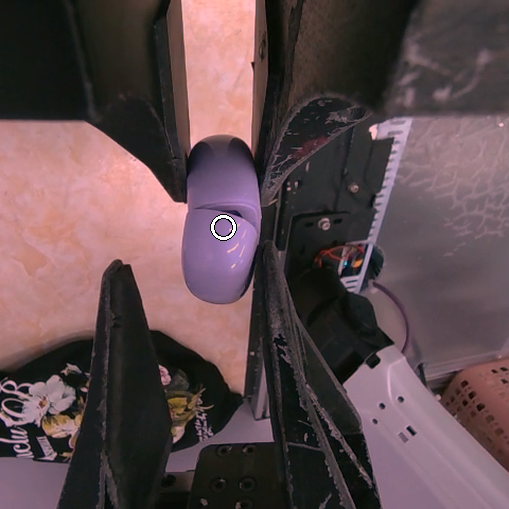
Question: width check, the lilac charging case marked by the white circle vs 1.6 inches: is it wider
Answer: No

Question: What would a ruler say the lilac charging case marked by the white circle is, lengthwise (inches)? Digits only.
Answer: 1.9

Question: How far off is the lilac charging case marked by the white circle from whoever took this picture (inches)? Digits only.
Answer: 4.3

